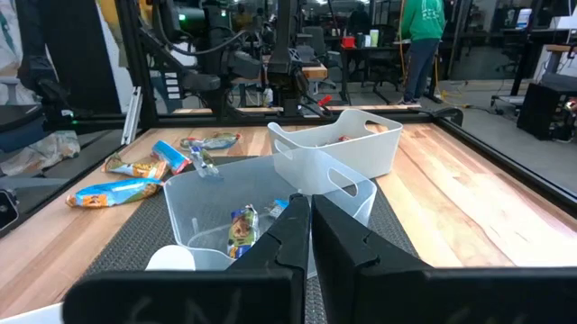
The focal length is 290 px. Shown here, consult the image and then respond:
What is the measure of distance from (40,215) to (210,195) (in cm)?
26.2

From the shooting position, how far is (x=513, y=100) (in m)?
3.098

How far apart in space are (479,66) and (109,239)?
4295 millimetres

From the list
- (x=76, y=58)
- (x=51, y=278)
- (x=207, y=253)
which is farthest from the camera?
(x=76, y=58)

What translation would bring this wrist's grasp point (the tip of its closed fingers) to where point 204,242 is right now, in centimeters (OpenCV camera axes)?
(-11.0, 7.7, 23.9)

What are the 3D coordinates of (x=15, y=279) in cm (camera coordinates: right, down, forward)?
(-28.1, 12.2, 30.1)

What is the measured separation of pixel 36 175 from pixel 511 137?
4.076 metres

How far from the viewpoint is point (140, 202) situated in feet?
1.428

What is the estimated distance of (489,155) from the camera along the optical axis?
1.798 feet

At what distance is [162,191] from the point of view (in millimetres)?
462

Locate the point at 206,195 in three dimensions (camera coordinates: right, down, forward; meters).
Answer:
(-0.097, 0.041, 0.353)

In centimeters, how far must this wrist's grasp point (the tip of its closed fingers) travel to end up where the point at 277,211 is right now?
28.1

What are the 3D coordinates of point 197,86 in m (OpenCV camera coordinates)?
(-0.148, -0.123, 0.483)

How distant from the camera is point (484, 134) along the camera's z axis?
2.681 m

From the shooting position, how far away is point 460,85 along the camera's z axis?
12.669 ft

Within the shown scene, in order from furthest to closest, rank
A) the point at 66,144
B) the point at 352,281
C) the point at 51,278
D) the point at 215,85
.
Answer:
the point at 66,144 > the point at 215,85 > the point at 51,278 > the point at 352,281

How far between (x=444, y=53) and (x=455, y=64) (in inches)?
8.16

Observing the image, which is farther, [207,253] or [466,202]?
[466,202]

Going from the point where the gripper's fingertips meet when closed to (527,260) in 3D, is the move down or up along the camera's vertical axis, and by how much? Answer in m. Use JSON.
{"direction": "down", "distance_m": 0.087}

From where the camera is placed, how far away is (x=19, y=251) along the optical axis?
1.116 ft

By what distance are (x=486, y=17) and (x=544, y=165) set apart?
2115mm

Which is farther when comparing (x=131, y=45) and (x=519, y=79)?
(x=519, y=79)

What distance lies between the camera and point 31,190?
2130 millimetres

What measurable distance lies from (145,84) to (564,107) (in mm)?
3151

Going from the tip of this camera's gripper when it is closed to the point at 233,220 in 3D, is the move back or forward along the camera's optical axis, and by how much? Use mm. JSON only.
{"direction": "forward", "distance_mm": 256}

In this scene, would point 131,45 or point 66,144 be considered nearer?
point 131,45

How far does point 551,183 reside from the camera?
0.433 metres
